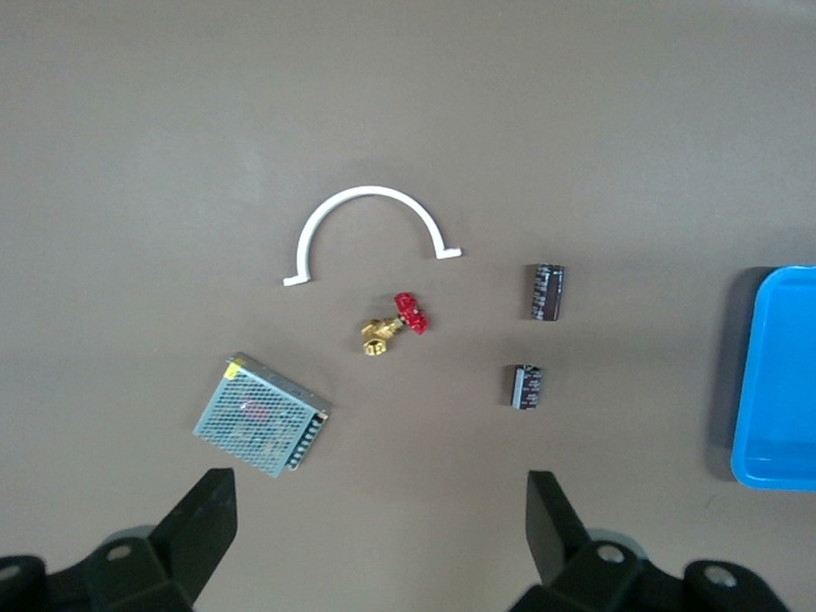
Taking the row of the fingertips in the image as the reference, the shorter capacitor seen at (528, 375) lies above it.
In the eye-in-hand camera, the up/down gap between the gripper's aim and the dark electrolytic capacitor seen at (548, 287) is 0.055 metres up.
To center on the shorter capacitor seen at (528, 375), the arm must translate right.
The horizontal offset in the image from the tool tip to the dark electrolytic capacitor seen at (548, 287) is 0.159 metres to the right.
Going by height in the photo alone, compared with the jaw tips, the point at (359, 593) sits lower.
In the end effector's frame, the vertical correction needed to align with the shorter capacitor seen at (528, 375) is 0.045 metres down.
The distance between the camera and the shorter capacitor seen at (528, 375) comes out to 0.559 metres.
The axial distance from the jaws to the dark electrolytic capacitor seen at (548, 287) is 0.383 metres.
